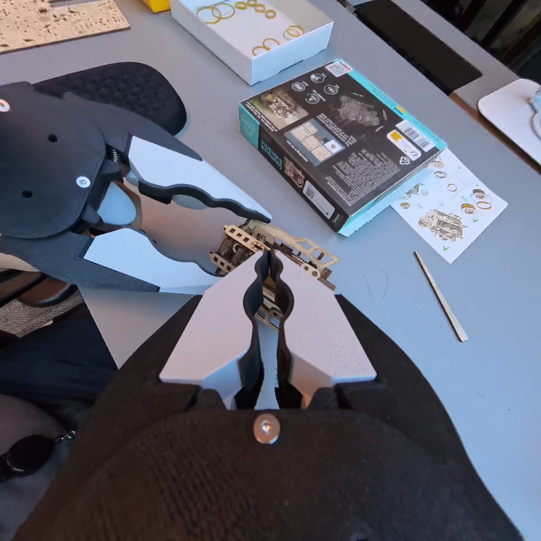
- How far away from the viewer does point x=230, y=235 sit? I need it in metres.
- 0.166 m
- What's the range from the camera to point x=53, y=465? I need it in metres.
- 0.214 m
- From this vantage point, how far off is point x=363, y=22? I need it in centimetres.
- 42.8 cm
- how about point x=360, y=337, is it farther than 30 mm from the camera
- yes
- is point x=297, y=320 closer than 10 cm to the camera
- yes
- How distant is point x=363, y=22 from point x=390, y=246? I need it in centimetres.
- 47.1 cm
